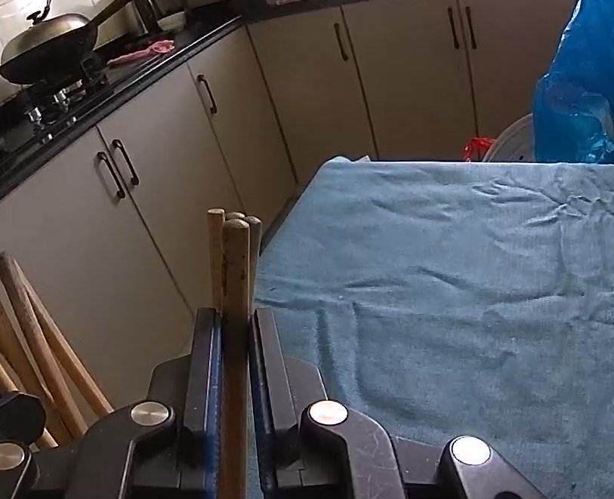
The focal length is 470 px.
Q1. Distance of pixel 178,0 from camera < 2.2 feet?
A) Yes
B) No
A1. B

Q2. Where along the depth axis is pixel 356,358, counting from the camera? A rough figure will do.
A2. 1 foot

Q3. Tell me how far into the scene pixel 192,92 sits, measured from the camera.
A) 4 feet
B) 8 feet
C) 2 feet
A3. A

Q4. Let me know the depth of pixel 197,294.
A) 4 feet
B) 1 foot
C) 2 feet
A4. A

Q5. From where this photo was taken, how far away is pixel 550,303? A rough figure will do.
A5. 1 foot

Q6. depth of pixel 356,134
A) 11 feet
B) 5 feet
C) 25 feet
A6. B

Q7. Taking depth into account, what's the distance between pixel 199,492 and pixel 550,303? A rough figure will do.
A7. 1 foot

